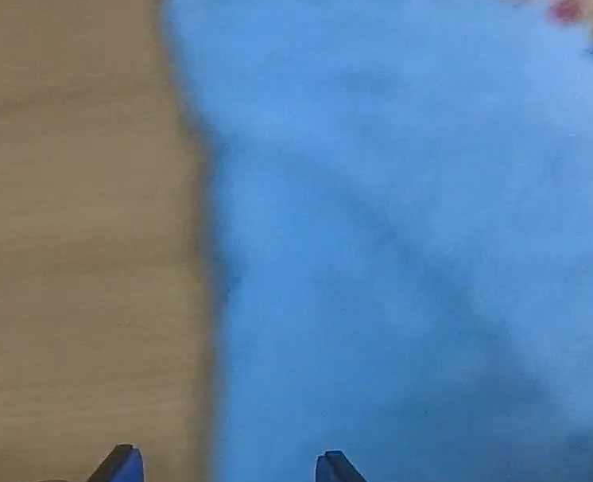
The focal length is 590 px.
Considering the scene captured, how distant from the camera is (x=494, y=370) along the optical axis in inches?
9.55

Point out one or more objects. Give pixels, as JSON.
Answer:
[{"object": "light blue cloth", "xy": [432, 232]}]

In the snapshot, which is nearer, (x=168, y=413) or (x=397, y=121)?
(x=168, y=413)

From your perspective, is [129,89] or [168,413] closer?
[168,413]

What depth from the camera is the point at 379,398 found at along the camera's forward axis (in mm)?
231

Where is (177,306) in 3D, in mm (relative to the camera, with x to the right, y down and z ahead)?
(-52, 28, 256)

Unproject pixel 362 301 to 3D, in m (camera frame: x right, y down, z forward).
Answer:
(0.029, 0.026, 0.256)

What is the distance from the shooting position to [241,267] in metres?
0.261

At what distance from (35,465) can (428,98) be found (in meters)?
0.281

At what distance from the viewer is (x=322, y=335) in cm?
24.6

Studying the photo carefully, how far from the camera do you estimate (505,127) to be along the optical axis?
330mm

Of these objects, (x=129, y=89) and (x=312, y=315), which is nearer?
(x=312, y=315)

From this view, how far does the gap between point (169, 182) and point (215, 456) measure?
0.479 ft

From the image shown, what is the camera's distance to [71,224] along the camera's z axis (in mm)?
280

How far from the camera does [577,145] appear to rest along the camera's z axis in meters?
0.333

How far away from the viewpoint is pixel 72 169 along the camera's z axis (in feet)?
0.993

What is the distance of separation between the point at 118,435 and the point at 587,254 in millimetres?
244
